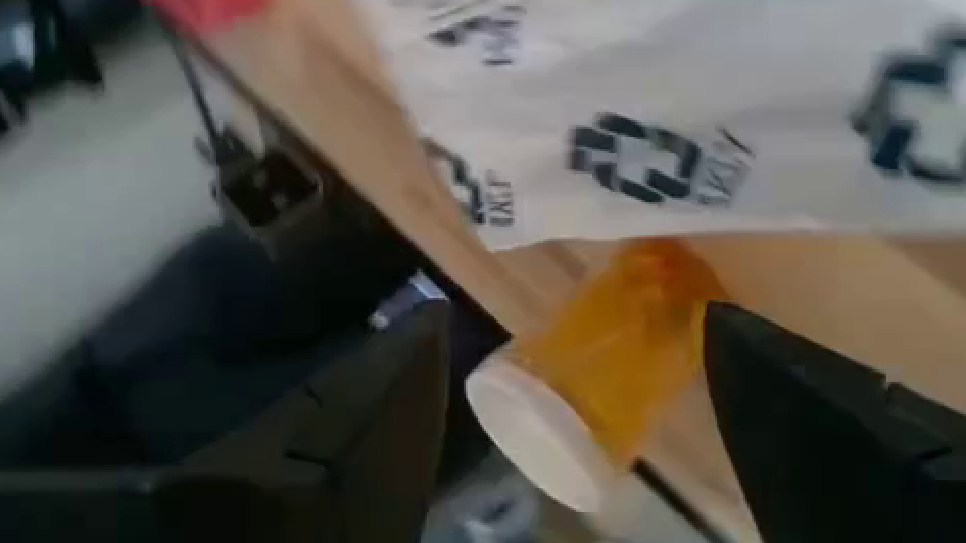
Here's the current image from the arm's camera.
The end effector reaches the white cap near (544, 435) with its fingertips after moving zero inches to the left, two inches down and one inch forward.
